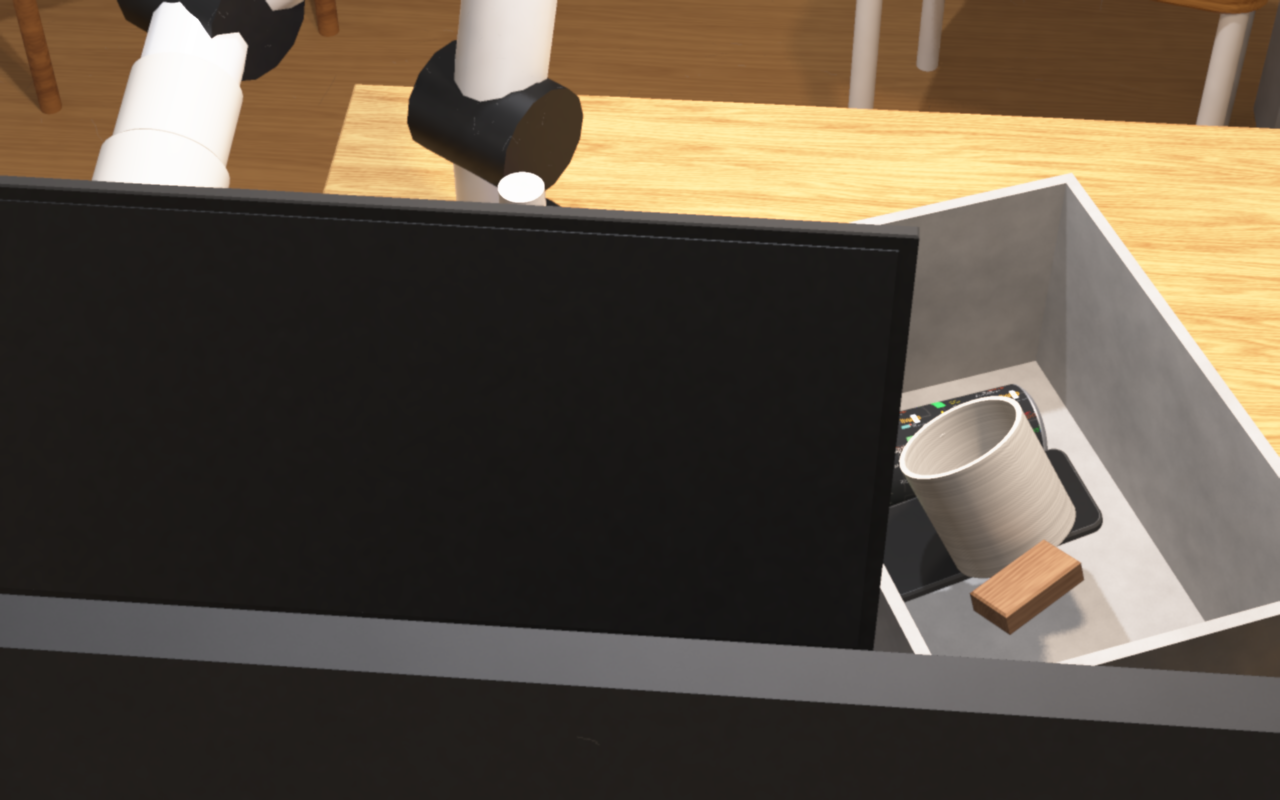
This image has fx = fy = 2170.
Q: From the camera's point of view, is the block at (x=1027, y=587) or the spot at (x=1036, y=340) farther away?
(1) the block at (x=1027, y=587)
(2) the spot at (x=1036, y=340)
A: 2
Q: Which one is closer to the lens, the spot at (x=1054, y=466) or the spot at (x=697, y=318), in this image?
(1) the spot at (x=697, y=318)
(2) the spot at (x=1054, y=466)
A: 1
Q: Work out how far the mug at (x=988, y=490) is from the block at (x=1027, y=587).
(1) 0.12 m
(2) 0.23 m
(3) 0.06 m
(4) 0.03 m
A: 3
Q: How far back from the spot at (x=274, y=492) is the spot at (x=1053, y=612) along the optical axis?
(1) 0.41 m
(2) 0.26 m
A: 2
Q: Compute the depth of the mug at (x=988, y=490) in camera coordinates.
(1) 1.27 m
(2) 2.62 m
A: 1
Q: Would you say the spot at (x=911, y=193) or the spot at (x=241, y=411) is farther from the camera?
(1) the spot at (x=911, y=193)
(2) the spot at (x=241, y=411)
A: 1
